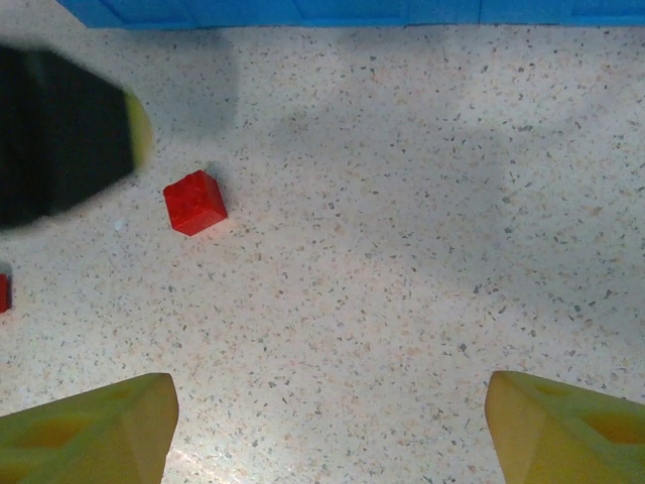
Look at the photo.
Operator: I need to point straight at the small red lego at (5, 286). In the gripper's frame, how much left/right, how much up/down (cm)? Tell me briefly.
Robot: Move 25.4 cm to the left and 9.3 cm down.
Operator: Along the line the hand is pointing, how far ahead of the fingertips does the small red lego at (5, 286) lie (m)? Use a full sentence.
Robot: Along where the gripper points, the separation between its tips and the small red lego at (5, 286) is 0.193 m.
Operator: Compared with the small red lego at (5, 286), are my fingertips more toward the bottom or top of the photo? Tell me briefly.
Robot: The fingertips are nearer the bottom of the photo than the small red lego at (5, 286).
